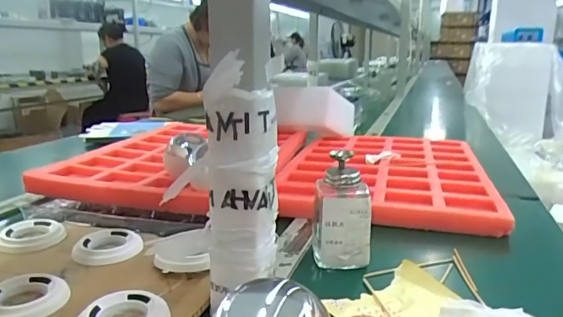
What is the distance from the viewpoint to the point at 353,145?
1007 mm

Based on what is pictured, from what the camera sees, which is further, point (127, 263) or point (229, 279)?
point (127, 263)

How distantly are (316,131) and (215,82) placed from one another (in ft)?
2.406

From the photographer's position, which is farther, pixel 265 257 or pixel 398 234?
pixel 398 234

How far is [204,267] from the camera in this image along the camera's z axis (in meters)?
0.450

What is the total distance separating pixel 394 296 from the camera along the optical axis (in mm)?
432

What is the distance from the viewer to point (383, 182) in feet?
2.373

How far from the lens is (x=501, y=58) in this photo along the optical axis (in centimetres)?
196.5

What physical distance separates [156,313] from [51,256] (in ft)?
0.641

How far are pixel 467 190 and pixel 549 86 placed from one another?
1.608m

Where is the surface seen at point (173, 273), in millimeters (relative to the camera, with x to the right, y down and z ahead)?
(-104, 110, 445)

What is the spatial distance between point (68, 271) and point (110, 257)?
0.041m

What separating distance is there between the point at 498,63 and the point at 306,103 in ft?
4.260

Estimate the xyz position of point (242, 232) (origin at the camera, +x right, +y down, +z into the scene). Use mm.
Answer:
(-31, 59, 373)

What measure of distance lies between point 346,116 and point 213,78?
2.600ft

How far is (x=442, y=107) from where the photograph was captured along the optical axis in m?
2.701

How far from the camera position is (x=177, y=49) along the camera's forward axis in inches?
72.95

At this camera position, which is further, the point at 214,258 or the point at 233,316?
the point at 214,258

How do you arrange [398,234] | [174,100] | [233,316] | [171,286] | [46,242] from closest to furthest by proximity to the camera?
[233,316] < [171,286] < [46,242] < [398,234] < [174,100]

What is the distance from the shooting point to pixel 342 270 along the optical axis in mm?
486

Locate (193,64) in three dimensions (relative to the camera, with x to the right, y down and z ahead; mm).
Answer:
(-366, -390, 1922)

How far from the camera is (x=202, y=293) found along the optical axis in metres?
0.421

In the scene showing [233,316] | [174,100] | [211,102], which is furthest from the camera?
[174,100]
